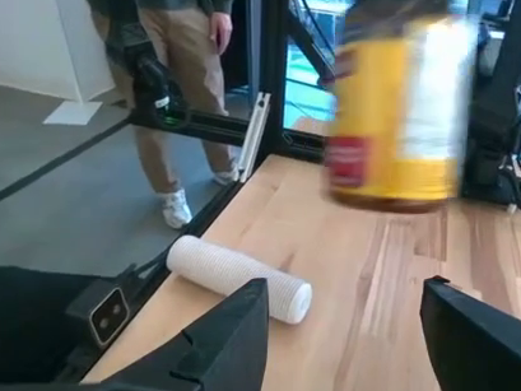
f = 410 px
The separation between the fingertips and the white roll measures 35.3 cm.
